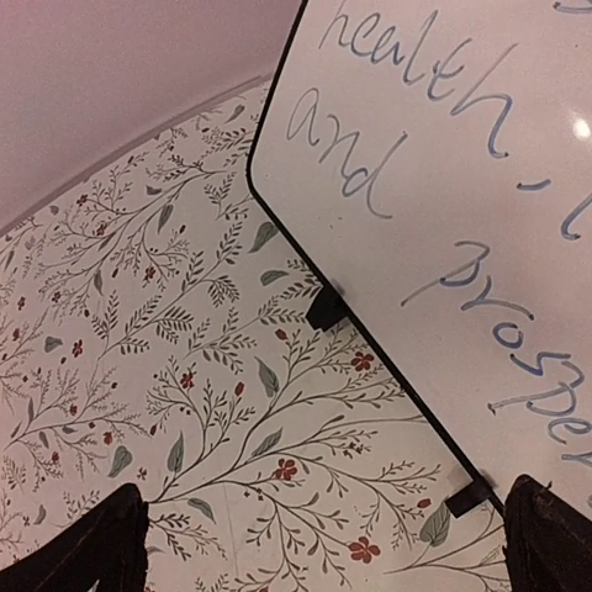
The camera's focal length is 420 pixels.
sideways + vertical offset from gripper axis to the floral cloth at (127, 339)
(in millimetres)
172 to the left and 97 down

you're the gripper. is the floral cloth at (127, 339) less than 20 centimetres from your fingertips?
no

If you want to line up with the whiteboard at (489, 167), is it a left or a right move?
right

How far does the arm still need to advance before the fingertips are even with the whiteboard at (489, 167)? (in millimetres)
121

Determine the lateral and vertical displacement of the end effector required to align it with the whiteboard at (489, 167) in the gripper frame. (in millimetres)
76 to the right and 65 up

